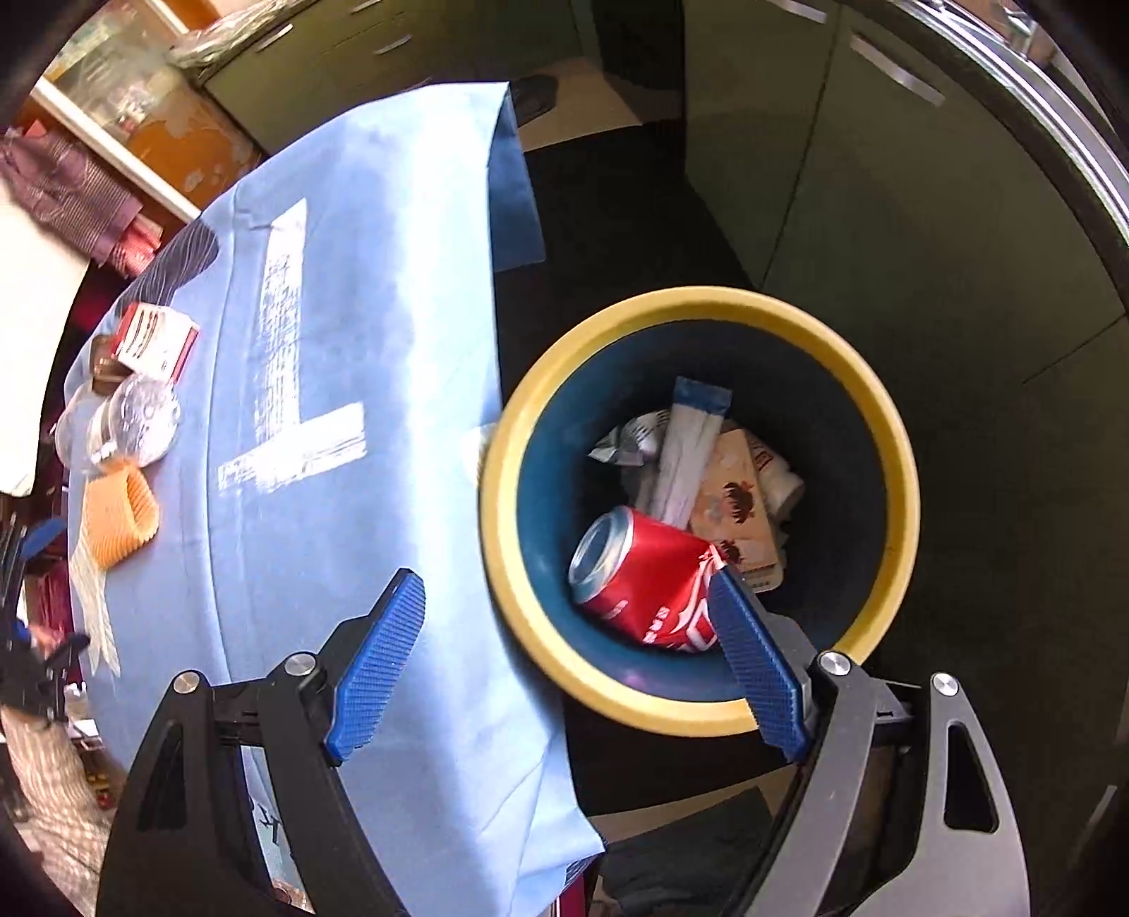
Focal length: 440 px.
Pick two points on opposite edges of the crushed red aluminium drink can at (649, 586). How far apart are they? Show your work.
Real span ≈ 7.3 cm
Edges: (627, 638), (675, 528)
Span in pixels = √((675 - 627)² + (638 - 528)²) = 120 px
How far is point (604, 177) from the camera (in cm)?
99.1
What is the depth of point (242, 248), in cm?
23.7
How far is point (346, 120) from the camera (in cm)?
22.2
